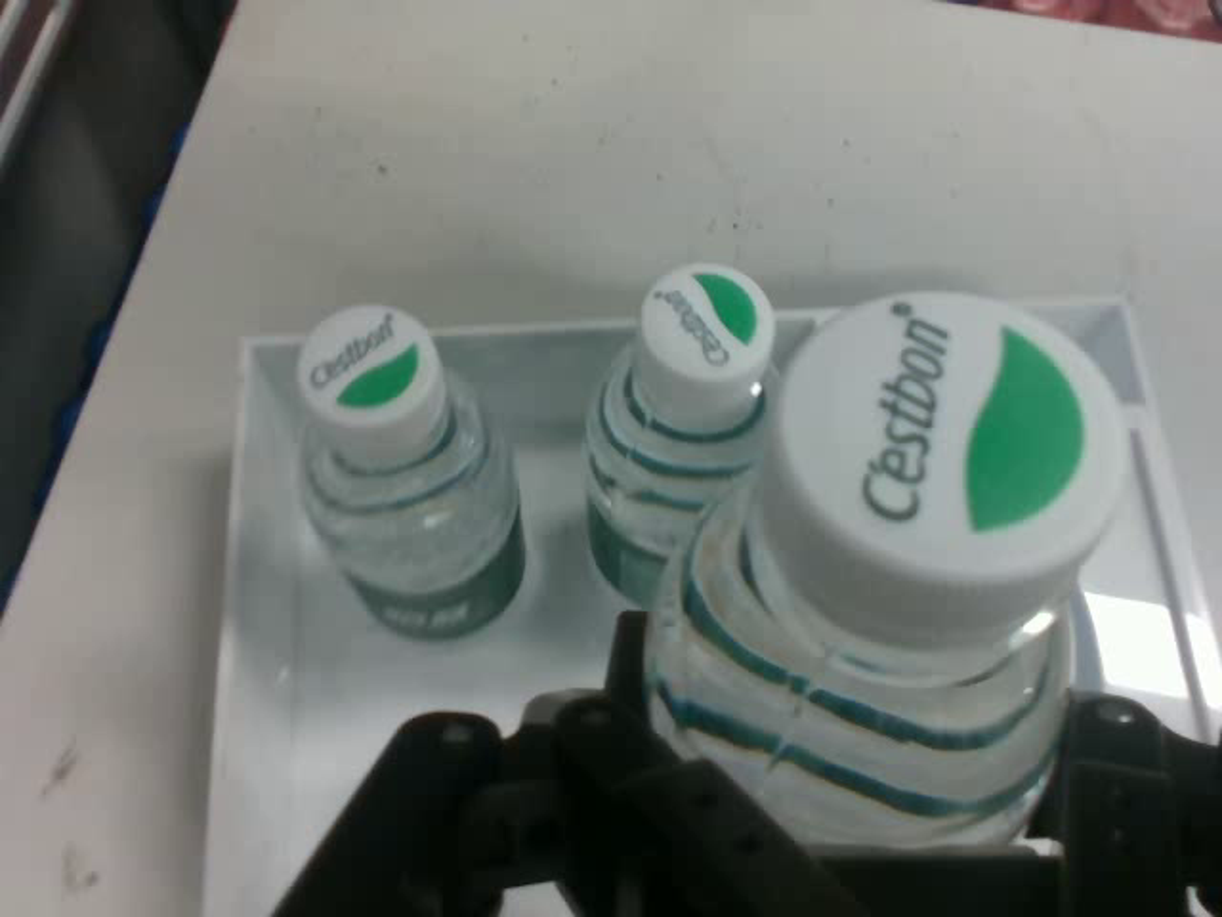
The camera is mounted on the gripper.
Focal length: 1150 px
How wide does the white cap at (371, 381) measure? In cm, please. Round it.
3 centimetres
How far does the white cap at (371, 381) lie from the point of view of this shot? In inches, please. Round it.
10 inches
